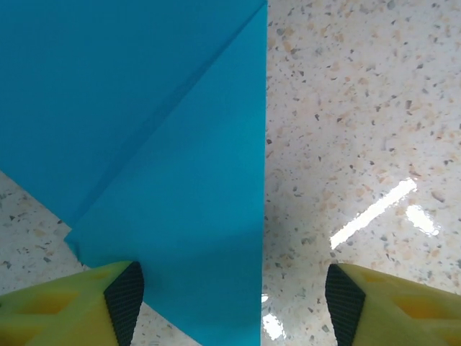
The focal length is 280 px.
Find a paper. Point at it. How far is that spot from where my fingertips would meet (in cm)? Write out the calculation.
Where the fingertips would meet: at (234, 275), depth: about 9.3 cm
Paper: at (133, 102), depth: about 11.5 cm
Forward = object depth - fingertip depth = 11.5 - 9.3 = 2.2 cm
Right of the fingertips: about -4.1 cm
Down from the fingertips: about -6.3 cm
Distance = sqrt(forward^2 + right^2 + down^2) = sqrt(2.2^2 + (-4.1)^2 + (-6.3)^2) = 7.8 cm
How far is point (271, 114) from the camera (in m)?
0.12
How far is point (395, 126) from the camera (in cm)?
11.4
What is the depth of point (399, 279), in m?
0.07
